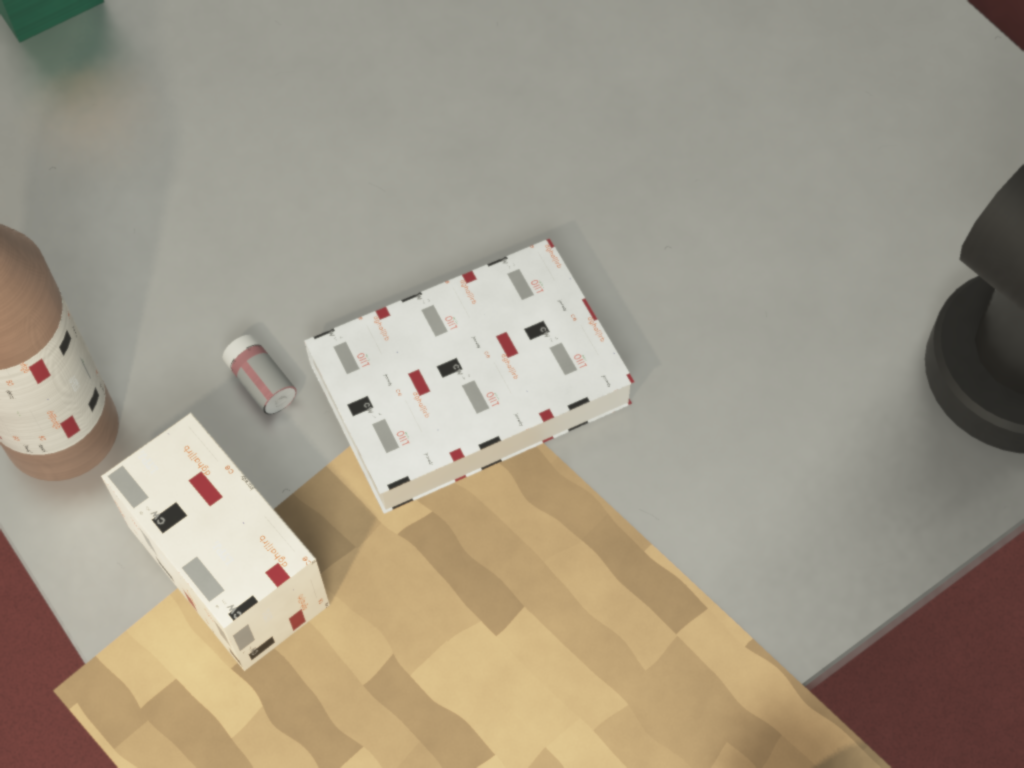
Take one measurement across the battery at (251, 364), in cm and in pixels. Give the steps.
Physical span ≈ 5.6 cm
Endpoints: (233, 341), (285, 407)
Apparent span = sqrt((285 - 233)^2 + (407 - 341)^2) = 84 px
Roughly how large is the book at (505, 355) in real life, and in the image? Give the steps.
Physical span ≈ 18.2 cm
Endpoints: (342, 428), (594, 316)
Apparent span = sqrt((594 - 342)^2 + (428 - 316)^2) = 276 px
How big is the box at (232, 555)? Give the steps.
Physical span ≈ 14.6 cm
Endpoints: (144, 445), (293, 632)
Apparent span = sqrt((293 - 144)^2 + (632 - 445)^2) = 239 px
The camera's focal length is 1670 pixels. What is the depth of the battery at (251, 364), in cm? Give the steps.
Distance from the camera = focal length * physical span / apparent span = 1670 * 5.6 / 84 = 111.3 cm
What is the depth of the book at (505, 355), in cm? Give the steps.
Distance from the camera = focal length * physical span / apparent span = 1670 * 18.2 / 276 = 110.1 cm
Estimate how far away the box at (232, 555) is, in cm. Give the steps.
Distance from the camera = focal length * physical span / apparent span = 1670 * 14.6 / 239 = 102.0 cm
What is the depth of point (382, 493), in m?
1.048
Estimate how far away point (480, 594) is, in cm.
104.4
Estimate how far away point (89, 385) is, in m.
1.032
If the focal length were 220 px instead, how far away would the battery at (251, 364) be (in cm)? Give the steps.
Distance from the camera = focal length * physical span / apparent span = 220 * 5.6 / 84 = 14.7 cm
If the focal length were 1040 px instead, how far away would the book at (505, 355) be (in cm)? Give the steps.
Distance from the camera = focal length * physical span / apparent span = 1040 * 18.2 / 276 = 68.6 cm
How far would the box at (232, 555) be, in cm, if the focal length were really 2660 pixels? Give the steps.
Distance from the camera = focal length * physical span / apparent span = 2660 * 14.6 / 239 = 162.5 cm
